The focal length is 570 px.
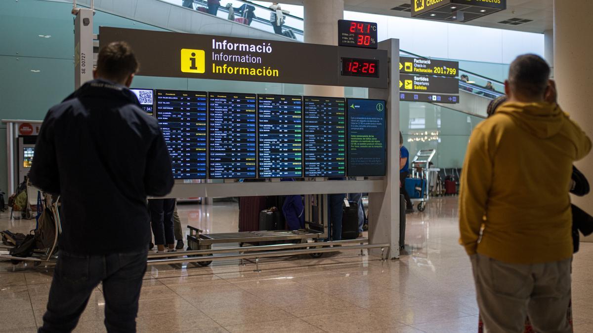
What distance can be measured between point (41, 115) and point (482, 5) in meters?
11.9

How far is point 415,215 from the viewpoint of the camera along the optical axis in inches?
504

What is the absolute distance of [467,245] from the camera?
242cm

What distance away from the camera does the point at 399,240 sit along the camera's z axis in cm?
754

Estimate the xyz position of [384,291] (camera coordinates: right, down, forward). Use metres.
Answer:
(0.84, 1.20, 5.46)

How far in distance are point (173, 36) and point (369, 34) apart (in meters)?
2.52

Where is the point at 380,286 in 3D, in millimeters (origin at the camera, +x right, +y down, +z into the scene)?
(834, 1201, 5691)

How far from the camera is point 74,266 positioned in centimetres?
245

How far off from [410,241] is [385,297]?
149 inches

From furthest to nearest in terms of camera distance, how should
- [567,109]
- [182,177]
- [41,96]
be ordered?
1. [41,96]
2. [567,109]
3. [182,177]

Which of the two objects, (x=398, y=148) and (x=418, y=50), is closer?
(x=398, y=148)

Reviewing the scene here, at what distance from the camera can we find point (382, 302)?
5035mm

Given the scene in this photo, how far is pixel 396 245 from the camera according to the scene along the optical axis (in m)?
7.34

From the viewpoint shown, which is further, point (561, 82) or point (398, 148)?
point (561, 82)

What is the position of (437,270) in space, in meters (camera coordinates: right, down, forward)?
(1.61, 1.19, 6.53)

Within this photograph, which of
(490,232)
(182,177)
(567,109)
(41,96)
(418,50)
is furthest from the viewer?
(418,50)

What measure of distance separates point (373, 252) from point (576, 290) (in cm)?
288

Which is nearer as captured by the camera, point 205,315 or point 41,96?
point 205,315

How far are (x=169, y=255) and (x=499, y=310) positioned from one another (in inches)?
183

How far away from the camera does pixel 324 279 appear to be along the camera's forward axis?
608cm

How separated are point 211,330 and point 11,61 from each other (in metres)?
13.8

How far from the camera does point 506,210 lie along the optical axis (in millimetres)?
2344

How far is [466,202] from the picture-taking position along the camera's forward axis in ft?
7.83
